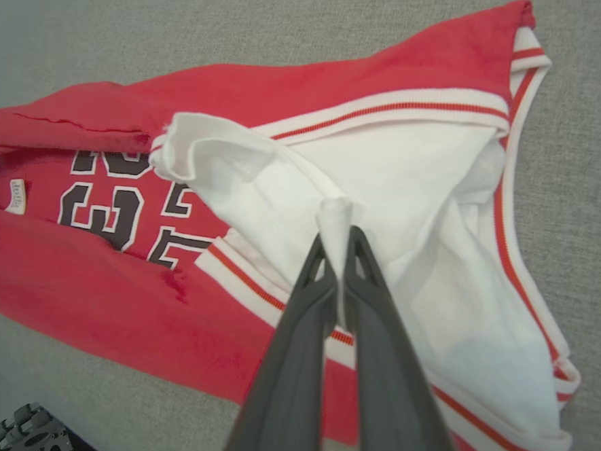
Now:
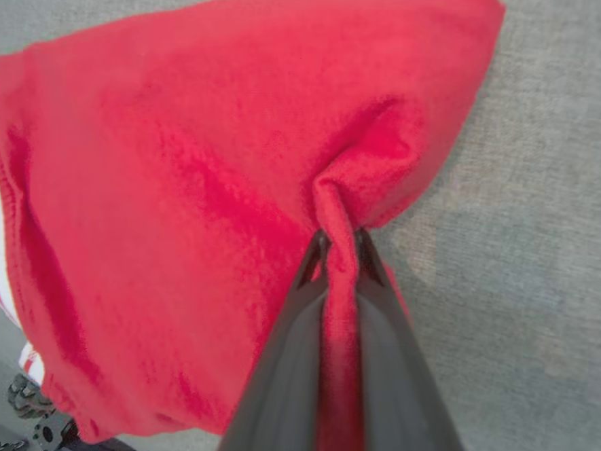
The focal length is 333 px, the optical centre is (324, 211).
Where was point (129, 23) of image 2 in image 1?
[201, 72]
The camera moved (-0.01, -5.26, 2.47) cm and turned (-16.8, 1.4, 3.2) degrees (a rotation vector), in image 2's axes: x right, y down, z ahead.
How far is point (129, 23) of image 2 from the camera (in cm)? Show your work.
Same point in image 1: (201, 72)
Lens distortion: small
Without the rotation = (201, 72) rotated by (16.8, -1.4, -3.2) degrees = (155, -56)
Shift in y = -56 − 23 = -79 px
Pixels from centre = -56 − 211 = -267 px
Depth = (focal length × move down − pixels from centre × move ahead) ÷ shift = (333 × (-5.26) − (-267) × 2.47) ÷ (-79) = (-1751.58 − (-659.49)) ÷ (-79) = -1092.09 ÷ (-79) = 13.8 cm
